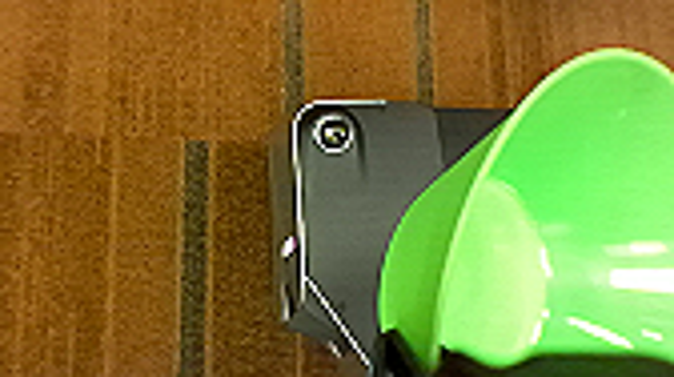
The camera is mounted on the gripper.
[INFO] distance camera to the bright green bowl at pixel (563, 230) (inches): 7.2
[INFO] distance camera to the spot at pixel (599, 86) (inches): 5.9
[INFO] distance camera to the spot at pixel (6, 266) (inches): 25.0
